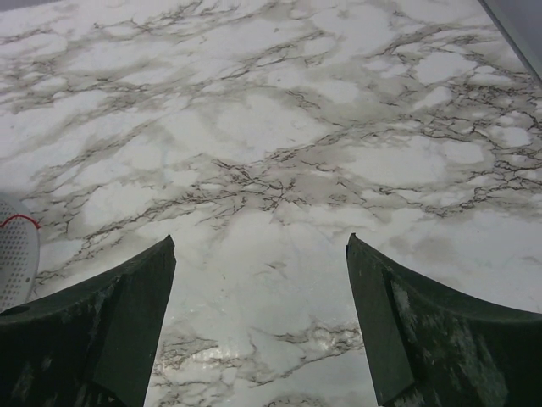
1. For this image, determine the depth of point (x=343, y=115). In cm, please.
30.6
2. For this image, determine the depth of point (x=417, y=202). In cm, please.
25.5
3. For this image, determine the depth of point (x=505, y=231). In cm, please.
23.4
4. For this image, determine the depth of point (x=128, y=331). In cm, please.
10.1
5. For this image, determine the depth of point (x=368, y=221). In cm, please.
25.2
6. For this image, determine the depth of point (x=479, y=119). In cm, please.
28.4
